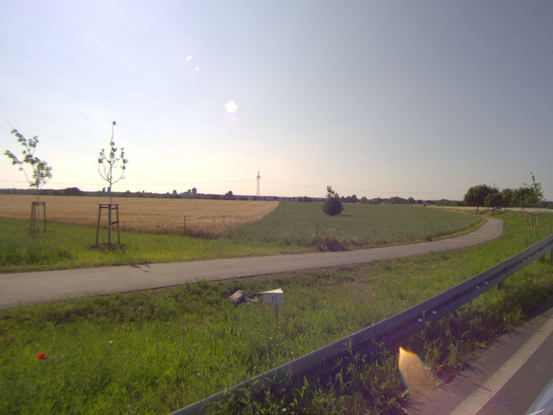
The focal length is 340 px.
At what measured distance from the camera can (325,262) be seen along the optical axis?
1183 cm

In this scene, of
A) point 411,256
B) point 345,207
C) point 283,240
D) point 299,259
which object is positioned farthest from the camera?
point 345,207

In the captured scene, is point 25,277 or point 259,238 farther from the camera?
point 259,238

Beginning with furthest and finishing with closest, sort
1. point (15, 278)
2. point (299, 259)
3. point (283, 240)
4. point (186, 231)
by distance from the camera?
point (186, 231) > point (283, 240) > point (299, 259) > point (15, 278)

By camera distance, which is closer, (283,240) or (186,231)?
(283,240)

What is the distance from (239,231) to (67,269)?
1167 cm

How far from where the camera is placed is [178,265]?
10328mm

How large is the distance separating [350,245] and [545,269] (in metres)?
11.0

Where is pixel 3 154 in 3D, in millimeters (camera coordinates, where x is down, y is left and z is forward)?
(-2908, 15495, 20317)

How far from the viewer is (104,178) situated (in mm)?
14427

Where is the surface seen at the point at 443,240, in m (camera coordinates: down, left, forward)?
(2.43, -12.88, 25.90)

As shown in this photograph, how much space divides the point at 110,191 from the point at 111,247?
7.36 feet

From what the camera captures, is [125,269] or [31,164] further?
[31,164]

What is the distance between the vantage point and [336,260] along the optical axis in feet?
41.1

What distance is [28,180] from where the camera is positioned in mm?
21014

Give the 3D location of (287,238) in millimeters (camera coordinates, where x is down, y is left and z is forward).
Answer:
(1543, -588, 17902)

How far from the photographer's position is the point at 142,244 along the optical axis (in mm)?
15429

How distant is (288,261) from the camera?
1195 cm

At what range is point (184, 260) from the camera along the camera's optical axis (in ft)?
37.5

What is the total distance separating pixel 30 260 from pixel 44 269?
3.48 ft

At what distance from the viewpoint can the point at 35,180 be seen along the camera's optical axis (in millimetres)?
20989

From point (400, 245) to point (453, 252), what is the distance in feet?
15.7

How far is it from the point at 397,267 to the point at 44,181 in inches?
818
